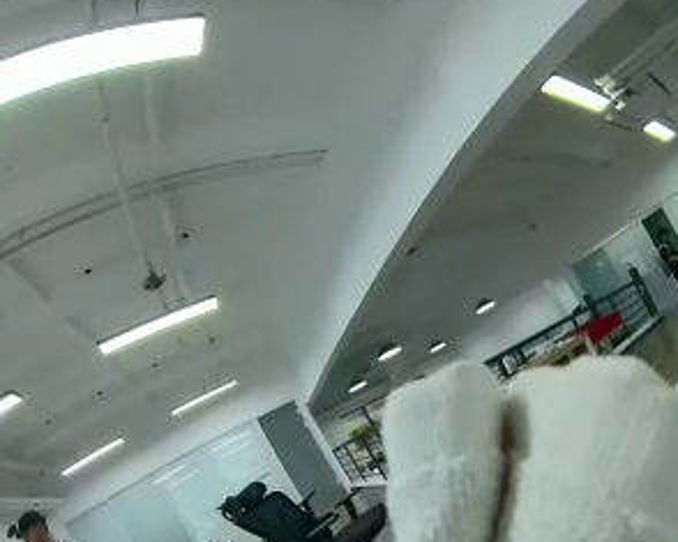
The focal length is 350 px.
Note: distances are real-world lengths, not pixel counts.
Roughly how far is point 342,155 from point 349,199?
0.384m

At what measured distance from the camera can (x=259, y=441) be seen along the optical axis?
18.952ft

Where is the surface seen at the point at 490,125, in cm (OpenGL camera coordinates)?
(76.4, 85.6, -187.8)

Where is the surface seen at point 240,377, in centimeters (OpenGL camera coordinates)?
(-178.8, -174.9, -626.6)

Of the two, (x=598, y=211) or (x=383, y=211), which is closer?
(x=383, y=211)

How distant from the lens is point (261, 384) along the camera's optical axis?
6231 millimetres

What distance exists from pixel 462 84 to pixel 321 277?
9.510ft

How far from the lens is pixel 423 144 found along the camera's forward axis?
231.3 centimetres

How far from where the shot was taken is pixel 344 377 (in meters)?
5.680

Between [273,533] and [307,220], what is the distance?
3192 mm

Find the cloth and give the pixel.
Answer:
(536, 515)

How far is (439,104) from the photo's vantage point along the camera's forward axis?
211.1 cm

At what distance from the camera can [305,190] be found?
4.118 m

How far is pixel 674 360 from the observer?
2.304m

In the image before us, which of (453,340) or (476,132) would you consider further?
(453,340)

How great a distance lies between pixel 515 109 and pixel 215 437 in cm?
621.8

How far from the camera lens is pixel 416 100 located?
2.295 metres

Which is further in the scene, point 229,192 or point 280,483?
point 280,483
